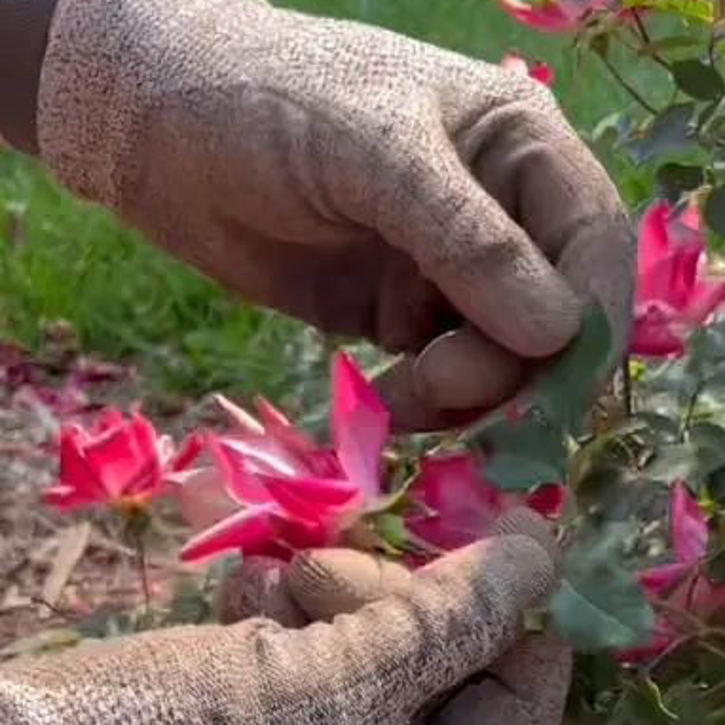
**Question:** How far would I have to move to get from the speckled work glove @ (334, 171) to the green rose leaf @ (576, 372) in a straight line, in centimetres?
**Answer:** 12.6 cm.

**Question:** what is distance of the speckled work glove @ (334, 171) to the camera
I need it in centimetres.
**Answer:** 81.4 cm.

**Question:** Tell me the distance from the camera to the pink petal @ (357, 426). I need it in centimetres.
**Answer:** 74.7 cm.

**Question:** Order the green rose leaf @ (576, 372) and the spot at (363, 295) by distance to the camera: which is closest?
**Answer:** The green rose leaf @ (576, 372).

